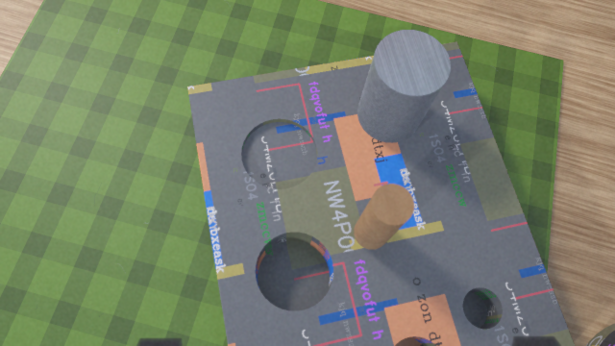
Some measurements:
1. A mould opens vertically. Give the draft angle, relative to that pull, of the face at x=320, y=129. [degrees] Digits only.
90
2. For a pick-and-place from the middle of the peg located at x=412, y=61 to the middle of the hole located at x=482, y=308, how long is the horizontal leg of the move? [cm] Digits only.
10.5
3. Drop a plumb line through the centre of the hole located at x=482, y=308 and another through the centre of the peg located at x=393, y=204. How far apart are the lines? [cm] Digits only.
6.1
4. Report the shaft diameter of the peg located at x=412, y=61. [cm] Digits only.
3.3
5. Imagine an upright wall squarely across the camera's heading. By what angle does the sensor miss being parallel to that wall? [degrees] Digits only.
70
